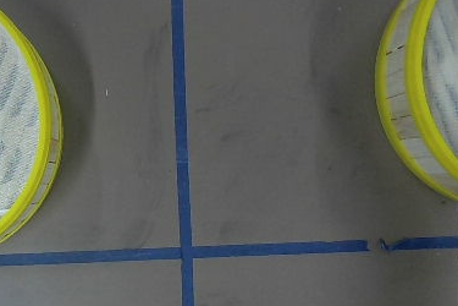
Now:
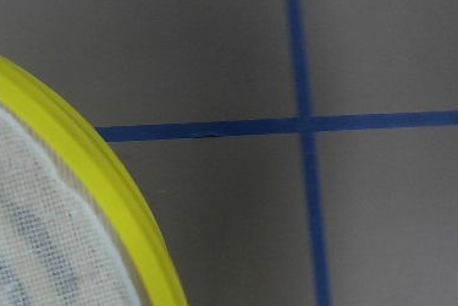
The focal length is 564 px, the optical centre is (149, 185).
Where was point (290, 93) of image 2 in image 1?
out of view
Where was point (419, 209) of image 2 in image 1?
out of view
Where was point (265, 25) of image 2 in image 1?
out of view
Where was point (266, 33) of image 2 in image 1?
out of view
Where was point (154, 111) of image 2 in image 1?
out of view
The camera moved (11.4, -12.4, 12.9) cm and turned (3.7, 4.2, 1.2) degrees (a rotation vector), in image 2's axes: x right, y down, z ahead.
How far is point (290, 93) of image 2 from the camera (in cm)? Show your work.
Same point in image 1: out of view, so can't triangulate
Depth by eye ≈ 37.2 cm
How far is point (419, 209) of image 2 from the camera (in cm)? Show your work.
Same point in image 1: out of view, so can't triangulate
Depth by eye ≈ 37.4 cm
